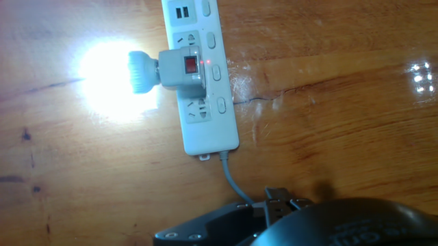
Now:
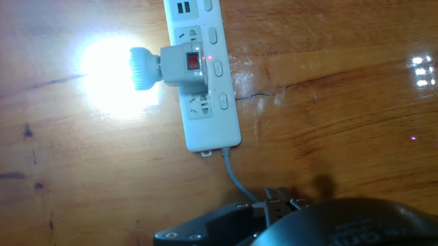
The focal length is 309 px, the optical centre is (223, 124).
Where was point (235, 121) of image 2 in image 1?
[233, 125]
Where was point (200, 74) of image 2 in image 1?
[198, 77]
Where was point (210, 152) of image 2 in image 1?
[208, 155]
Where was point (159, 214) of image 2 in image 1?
[157, 218]
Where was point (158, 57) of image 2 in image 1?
[156, 61]
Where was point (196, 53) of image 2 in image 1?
[194, 57]
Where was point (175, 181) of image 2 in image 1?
[173, 185]
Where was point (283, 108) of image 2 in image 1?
[281, 112]
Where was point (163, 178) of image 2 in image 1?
[161, 181]
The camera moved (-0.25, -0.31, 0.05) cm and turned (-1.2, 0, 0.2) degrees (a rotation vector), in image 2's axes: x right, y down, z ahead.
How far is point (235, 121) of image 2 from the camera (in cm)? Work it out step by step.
Same point in image 1: (233, 125)
Lens distortion: small
With the camera's turn undone = (233, 125) rotated by (1.2, 0, -0.2) degrees = (233, 118)
Shift in y = 118 - 121 = -3 px, too small to triangulate
Depth ≈ 39.9 cm
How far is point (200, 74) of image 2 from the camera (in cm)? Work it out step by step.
Same point in image 1: (198, 77)
Lens distortion: small
With the camera's turn undone = (198, 77) rotated by (1.2, 0, -0.2) degrees = (198, 70)
Shift in y = 70 - 74 = -4 px, too small to triangulate
Depth ≈ 33.1 cm
